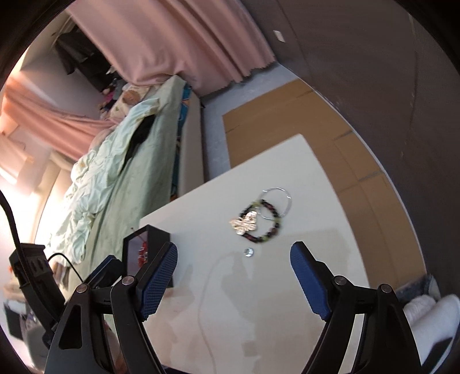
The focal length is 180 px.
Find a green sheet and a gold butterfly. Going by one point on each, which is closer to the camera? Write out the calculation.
Green sheet: at (143, 186), depth ≈ 53.5 cm
Gold butterfly: at (246, 223), depth ≈ 26.4 cm
Compare the depths: 26.4 < 53.5
Closer: gold butterfly
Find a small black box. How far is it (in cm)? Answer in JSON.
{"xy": [141, 246], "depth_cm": 35.1}
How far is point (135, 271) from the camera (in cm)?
31.4
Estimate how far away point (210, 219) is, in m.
0.308
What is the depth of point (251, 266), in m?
0.232
